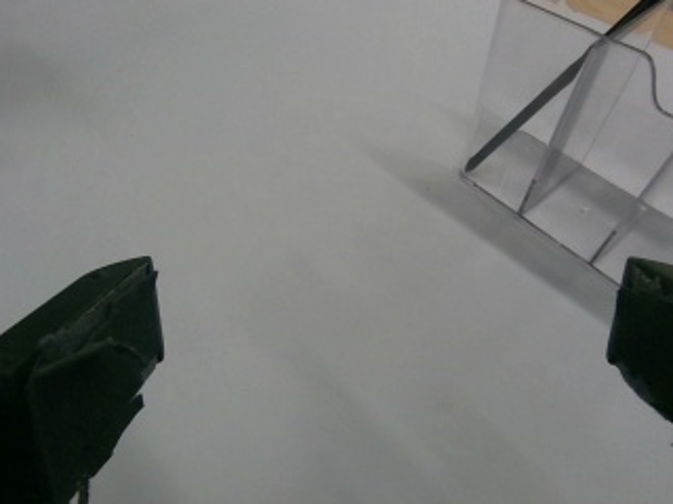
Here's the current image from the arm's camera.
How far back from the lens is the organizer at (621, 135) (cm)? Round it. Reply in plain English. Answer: The organizer at (621, 135) has a depth from the camera of 17 centimeters.
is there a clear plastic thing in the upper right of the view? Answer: yes, there is
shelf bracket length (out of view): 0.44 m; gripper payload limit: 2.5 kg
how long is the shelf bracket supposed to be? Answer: the shelf bracket is listed as 0.44 m long.
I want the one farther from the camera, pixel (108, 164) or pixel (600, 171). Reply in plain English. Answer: Comparing pixel (600, 171) and pixel (108, 164), the more distant object is pixel (108, 164).
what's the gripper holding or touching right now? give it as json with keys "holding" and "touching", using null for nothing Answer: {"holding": null, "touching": null}
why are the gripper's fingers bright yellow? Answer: they aren't yellow, the fingers are dark, nearly black with a greenish tint.
